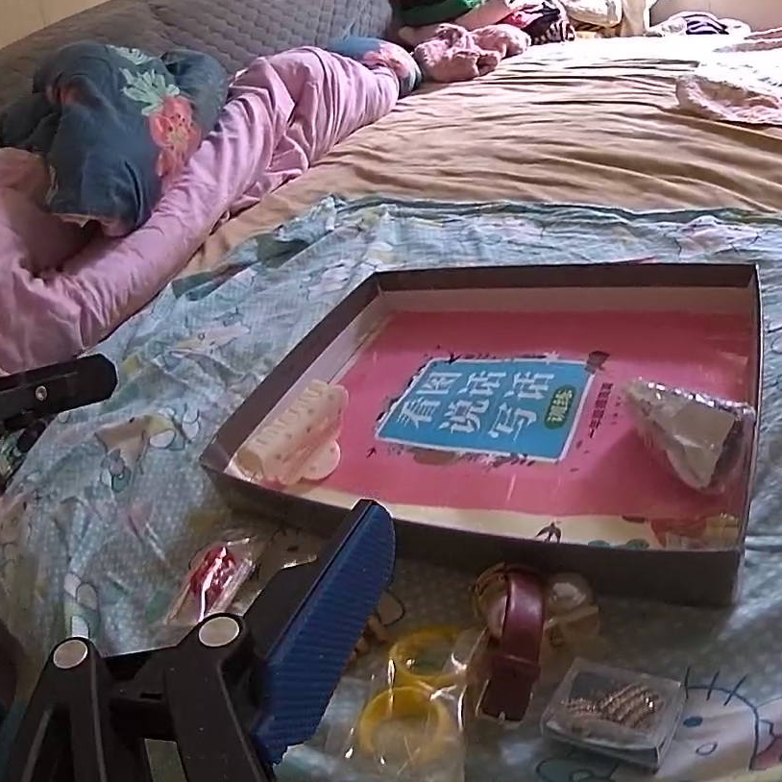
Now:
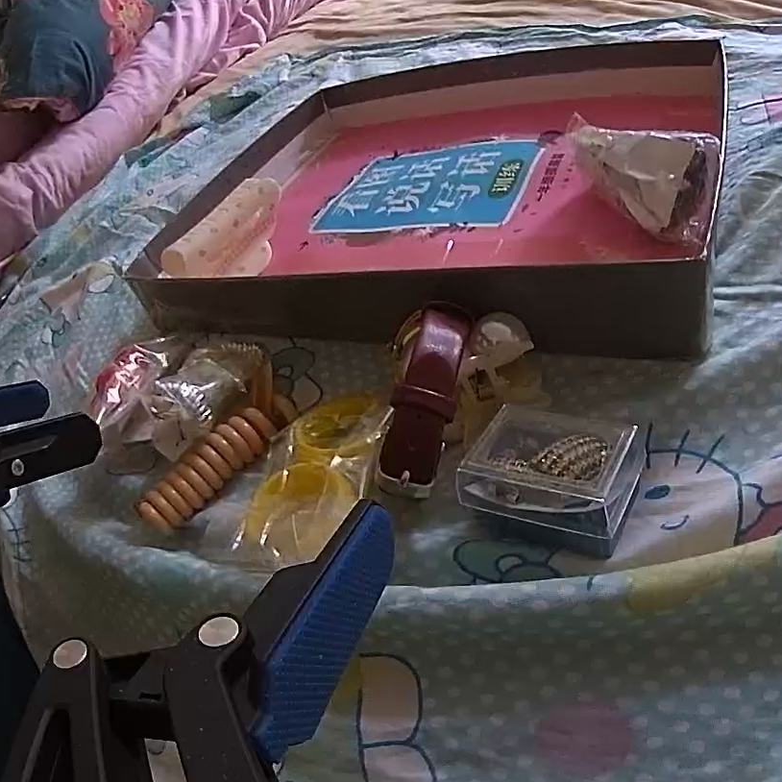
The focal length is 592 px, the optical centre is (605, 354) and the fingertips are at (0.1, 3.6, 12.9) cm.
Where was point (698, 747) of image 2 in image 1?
out of view
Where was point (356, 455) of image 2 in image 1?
[451, 686]
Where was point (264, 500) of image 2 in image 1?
[373, 718]
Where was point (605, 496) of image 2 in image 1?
[656, 739]
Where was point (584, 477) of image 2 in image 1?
[640, 724]
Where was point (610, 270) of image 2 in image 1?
[659, 553]
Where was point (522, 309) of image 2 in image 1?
[585, 568]
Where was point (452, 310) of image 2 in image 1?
[527, 573]
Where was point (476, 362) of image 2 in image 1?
[553, 622]
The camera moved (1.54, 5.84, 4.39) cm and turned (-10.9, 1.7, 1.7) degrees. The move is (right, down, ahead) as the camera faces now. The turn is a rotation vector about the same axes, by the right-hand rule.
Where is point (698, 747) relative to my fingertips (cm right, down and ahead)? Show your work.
Same point in image 1: out of view, so can't triangulate
Depth ~ 11.1 cm
Right of the camera ~ 2.1 cm
Down from the camera ~ 8.9 cm
Offset = (right, down, depth) - fingertips = (2.1, 8.9, 11.1) - (0.1, 3.6, 12.9) = (2.0, 5.3, -1.8) cm
Between the fingers? no
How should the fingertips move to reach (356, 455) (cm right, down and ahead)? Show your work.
Same point in image 1: (451, 686)
Lens distortion: too large to triangulate
Depth ~ 17.1 cm
Right of the camera ~ -7.7 cm
Down from the camera ~ 3.2 cm
Offset = (right, down, depth) - fingertips = (-7.7, 3.2, 17.1) - (0.1, 3.6, 12.9) = (-7.8, -0.4, 4.2) cm
Between the fingers? no
